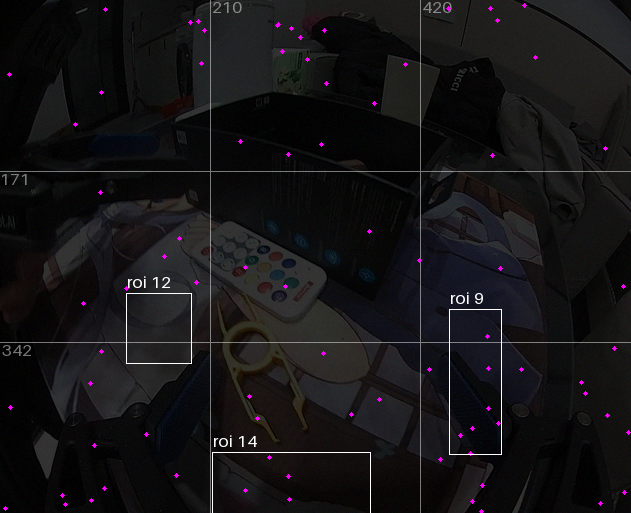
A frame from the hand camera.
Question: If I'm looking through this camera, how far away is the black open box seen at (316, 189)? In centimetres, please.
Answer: about 12.5 centimeters

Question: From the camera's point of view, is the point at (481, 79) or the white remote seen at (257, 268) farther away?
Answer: the point at (481, 79)

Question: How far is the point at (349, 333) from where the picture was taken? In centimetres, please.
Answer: about 13.5 centimeters

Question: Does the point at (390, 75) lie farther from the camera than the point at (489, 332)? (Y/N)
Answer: Y

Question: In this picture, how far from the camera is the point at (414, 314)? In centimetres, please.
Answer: about 14.6 centimeters

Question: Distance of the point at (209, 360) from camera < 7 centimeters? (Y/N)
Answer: N

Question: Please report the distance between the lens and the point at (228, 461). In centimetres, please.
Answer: about 8.5 centimeters

